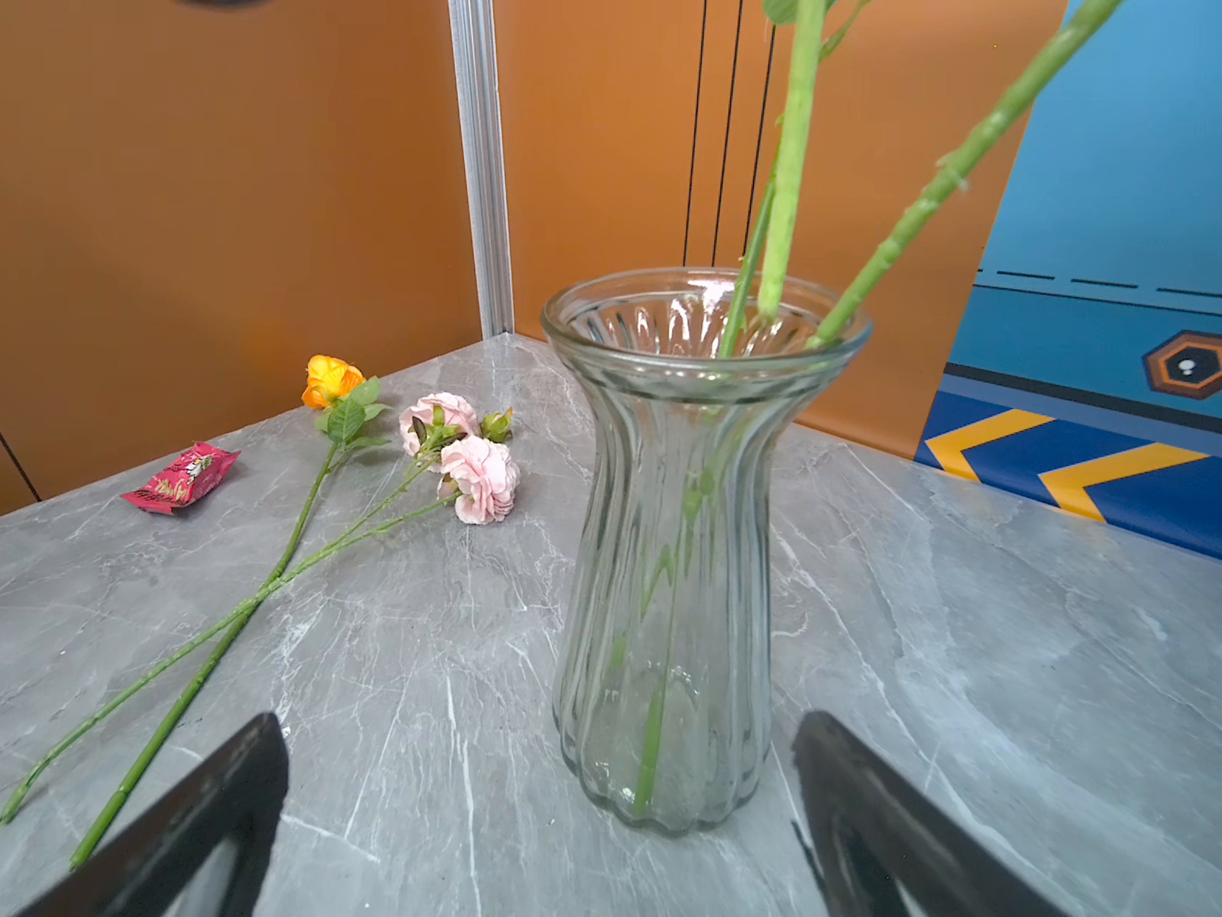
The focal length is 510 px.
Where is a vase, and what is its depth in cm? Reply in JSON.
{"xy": [661, 692], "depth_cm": 19.7}
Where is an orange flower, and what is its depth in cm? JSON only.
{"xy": [336, 377], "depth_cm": 60.0}
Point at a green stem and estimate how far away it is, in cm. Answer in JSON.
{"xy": [1064, 46], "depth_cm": 9.2}
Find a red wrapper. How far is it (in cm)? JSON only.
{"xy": [203, 463], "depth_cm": 48.1}
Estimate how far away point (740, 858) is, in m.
0.225
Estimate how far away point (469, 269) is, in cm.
83.2
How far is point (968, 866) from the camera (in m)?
0.060
